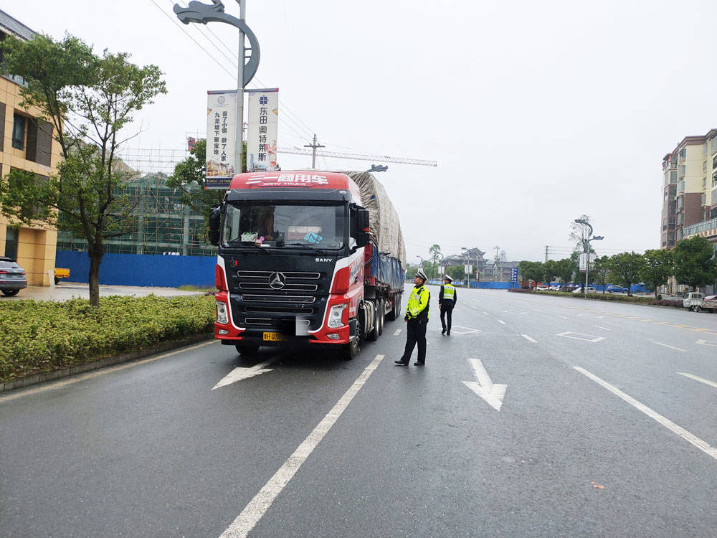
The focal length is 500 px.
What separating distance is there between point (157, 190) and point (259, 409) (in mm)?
37845

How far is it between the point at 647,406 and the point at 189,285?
32.4 m

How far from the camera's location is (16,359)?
6332mm

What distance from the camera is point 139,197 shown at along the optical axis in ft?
40.7

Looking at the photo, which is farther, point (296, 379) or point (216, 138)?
point (216, 138)

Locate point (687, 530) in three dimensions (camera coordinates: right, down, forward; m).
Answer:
(2.02, 1.61, 3.06)

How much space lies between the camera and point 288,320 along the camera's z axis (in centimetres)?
773

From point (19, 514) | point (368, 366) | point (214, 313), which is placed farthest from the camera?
point (214, 313)

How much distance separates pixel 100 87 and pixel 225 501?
1056cm

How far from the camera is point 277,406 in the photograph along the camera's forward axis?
5660mm

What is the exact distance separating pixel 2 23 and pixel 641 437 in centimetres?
3010

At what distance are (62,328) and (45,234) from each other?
21668mm

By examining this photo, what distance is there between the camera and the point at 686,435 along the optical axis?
198 inches

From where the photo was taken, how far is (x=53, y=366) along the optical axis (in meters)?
6.88

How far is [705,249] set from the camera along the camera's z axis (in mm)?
43219

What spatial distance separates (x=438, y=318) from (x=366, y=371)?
12.4 metres

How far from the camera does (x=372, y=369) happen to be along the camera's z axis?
8141 mm

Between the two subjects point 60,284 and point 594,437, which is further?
point 60,284

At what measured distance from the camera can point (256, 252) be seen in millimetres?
7809

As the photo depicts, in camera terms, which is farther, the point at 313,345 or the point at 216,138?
the point at 216,138

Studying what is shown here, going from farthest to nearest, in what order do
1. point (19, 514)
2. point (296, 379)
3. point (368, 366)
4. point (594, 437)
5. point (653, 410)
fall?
point (368, 366) → point (296, 379) → point (653, 410) → point (594, 437) → point (19, 514)

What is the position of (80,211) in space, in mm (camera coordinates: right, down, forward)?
(-6143, -1276, 10984)

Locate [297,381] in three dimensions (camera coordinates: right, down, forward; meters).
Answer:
(-0.87, 1.59, 7.04)
